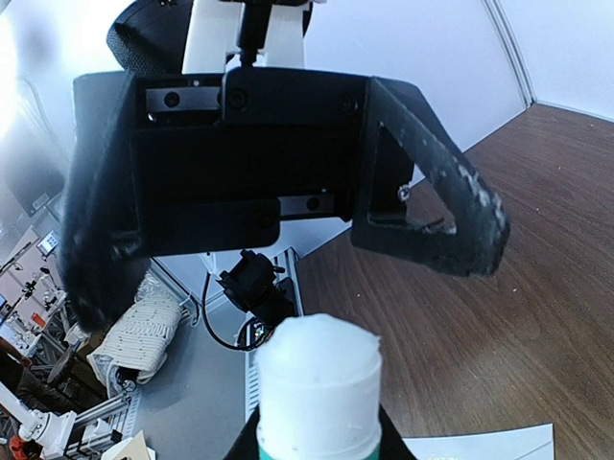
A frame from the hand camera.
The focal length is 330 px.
From the viewpoint of this photo, point x=424, y=379 is 33.6 cm away.
Point x=387, y=378 lies at roughly 36.7 cm from the camera.
The camera sees point x=155, y=56 at a depth of 14.3 cm.
Of point x=418, y=432 and point x=122, y=423, the more distant from the viewpoint is point x=122, y=423.
